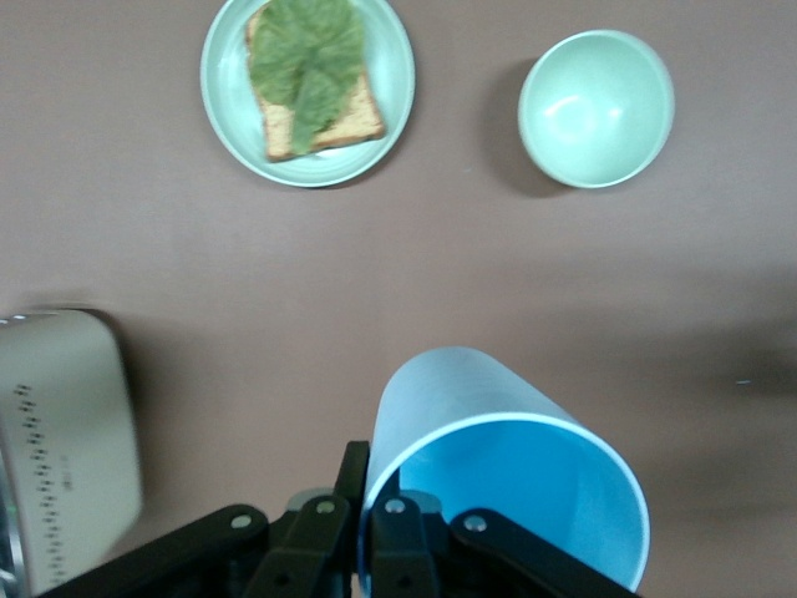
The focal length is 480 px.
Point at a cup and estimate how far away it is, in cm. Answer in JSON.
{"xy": [471, 436], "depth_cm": 20.4}
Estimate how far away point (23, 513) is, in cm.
36.1
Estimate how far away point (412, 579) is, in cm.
8.5
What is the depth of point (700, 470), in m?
0.54
